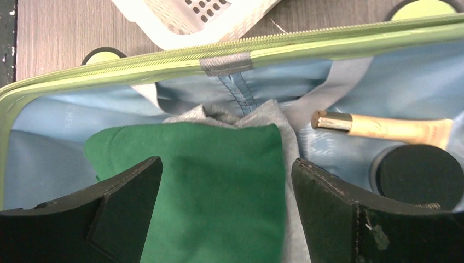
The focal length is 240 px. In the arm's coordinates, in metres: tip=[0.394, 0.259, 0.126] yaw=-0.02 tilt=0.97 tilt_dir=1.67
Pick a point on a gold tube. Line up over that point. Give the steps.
Gold tube: pixel (383, 127)
Where the gripper would land: (228, 162)
Error right in the picture: about 0.124 m
Error up in the picture: about 0.026 m
Picture right, in the arm's axes = (cos(yaw), sin(yaw)) = (cos(-0.02), sin(-0.02)) = (1.000, -0.020)
Picture up, in the arm's axes = (-sin(yaw), cos(yaw)) = (0.020, 1.000)
Move = error right * picture right + error up * picture up = 0.124 * (1.000, -0.020) + 0.026 * (0.020, 1.000) = (0.125, 0.024) m
New position = tip + move = (0.394, 0.259) + (0.125, 0.024) = (0.519, 0.283) m
Length of the move = sqrt(0.125^2 + 0.024^2) = 0.127 m
Lined up to begin with (within 0.02 m)? 0.127 >= 0.02, so no
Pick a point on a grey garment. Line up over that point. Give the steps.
Grey garment: pixel (268, 112)
Where the gripper would land: (228, 162)
Error right in the picture: about 0.028 m
Error up in the picture: about 0.038 m
Picture right, in the arm's axes = (cos(yaw), sin(yaw)) = (cos(-0.02), sin(-0.02)) = (1.000, -0.020)
Picture up, in the arm's axes = (-sin(yaw), cos(yaw)) = (0.020, 1.000)
Move = error right * picture right + error up * picture up = 0.028 * (1.000, -0.020) + 0.038 * (0.020, 1.000) = (0.029, 0.037) m
New position = tip + move = (0.394, 0.259) + (0.029, 0.037) = (0.423, 0.296) m
Length of the move = sqrt(0.029^2 + 0.037^2) = 0.047 m
Lined up to begin with (within 0.02 m)? 0.047 >= 0.02, so no
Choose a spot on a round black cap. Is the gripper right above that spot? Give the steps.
Round black cap: pixel (418, 175)
Where the gripper would land: (228, 162)
Error right in the picture: about 0.149 m
Error up in the picture: about -0.013 m
Picture right, in the arm's axes = (cos(yaw), sin(yaw)) = (cos(-0.02), sin(-0.02)) = (1.000, -0.020)
Picture up, in the arm's axes = (-sin(yaw), cos(yaw)) = (0.020, 1.000)
Move = error right * picture right + error up * picture up = 0.149 * (1.000, -0.020) + (-0.013) * (0.020, 1.000) = (0.149, -0.016) m
New position = tip + move = (0.394, 0.259) + (0.149, -0.016) = (0.543, 0.243) m
Length of the move = sqrt(0.149^2 + (-0.016)^2) = 0.150 m
Lined up (within 0.02 m)? 0.150 >= 0.02, so no
